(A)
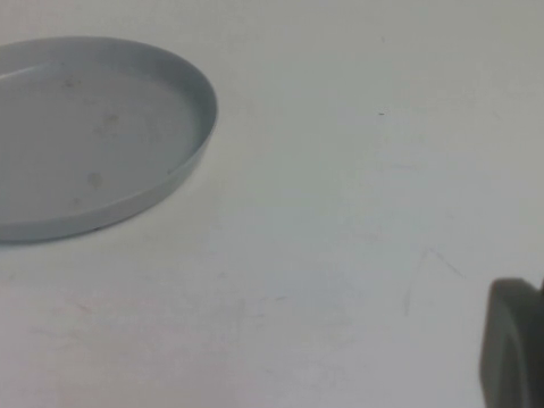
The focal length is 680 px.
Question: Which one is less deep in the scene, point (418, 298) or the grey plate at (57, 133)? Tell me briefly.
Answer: Going with point (418, 298).

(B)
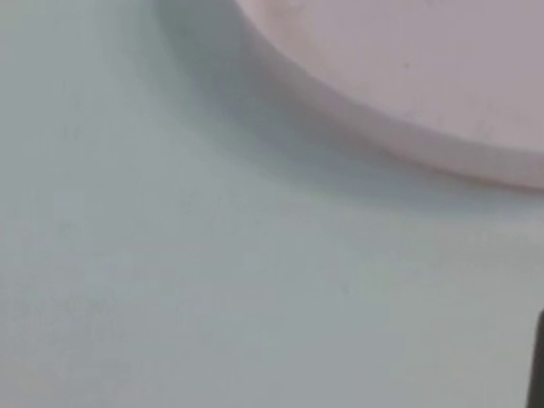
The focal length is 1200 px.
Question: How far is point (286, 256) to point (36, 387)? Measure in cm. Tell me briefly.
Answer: Estimated: 6.9 cm.

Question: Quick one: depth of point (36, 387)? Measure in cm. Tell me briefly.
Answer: Depth: 25.9 cm.

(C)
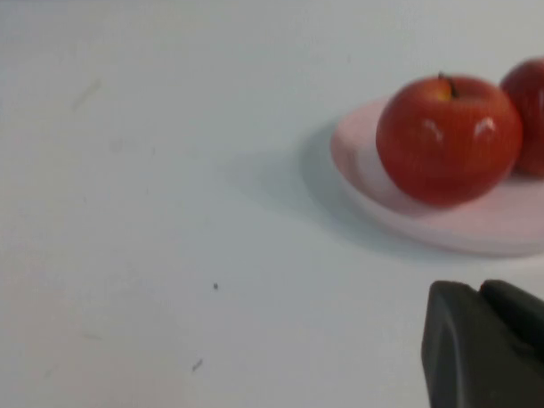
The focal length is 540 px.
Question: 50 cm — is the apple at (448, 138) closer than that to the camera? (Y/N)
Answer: Y

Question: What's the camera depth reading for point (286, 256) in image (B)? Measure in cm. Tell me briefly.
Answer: 29.1 cm.

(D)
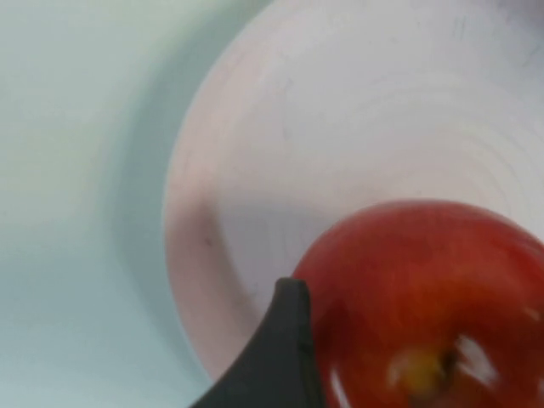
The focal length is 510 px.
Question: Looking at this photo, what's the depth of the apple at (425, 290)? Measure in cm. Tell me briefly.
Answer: Roughly 12.2 cm from the viewpoint.

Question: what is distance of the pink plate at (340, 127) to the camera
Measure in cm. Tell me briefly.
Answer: Close to 18.9 cm.

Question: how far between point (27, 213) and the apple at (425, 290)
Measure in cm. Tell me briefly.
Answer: Close to 15.6 cm.

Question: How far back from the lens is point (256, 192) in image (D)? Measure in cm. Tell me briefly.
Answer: Maybe 19.5 cm.

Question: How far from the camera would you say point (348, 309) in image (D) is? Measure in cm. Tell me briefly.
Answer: Estimated at 12.3 cm.

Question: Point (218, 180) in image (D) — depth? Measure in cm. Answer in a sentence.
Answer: That's 19.2 cm.

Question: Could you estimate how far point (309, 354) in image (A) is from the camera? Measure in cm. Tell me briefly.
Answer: Looks like 26.5 cm.

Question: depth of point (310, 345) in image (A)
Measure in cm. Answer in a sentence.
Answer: The depth is 26.9 cm.

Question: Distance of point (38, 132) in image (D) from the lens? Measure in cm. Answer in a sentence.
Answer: I'd say 19.9 cm.

